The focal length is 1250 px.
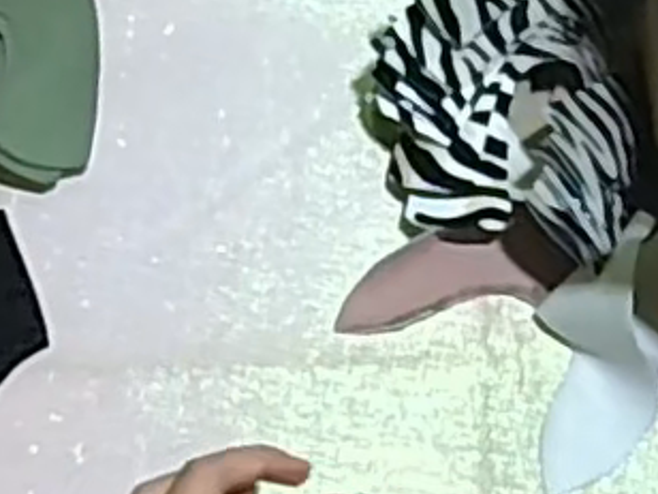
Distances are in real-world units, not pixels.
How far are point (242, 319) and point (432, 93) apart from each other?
15.1cm

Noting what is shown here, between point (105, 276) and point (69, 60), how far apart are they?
125mm

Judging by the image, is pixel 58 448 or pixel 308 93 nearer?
pixel 58 448

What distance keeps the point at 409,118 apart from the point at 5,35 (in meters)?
0.231

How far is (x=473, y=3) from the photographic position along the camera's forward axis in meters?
0.650

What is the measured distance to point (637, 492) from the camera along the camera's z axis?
590 mm

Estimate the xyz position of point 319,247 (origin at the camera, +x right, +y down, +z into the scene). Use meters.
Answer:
(-0.005, 0.000, 0.653)

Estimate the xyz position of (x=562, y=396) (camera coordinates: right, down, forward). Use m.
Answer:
(0.113, 0.072, 0.609)

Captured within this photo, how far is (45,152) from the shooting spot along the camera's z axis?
0.662 metres

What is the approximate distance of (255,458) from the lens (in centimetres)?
45.3

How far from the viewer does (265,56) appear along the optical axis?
71.6 cm

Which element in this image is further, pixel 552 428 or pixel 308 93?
pixel 308 93

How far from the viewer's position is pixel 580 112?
64.2 cm

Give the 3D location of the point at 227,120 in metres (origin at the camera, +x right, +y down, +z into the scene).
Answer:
(-0.056, -0.070, 0.693)

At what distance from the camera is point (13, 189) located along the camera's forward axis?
66.1cm

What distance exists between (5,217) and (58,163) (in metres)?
0.039

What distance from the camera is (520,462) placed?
1.953 feet

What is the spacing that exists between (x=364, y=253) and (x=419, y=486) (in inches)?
4.86

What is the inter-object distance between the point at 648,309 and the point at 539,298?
67 mm

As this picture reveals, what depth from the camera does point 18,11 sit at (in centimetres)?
69.7
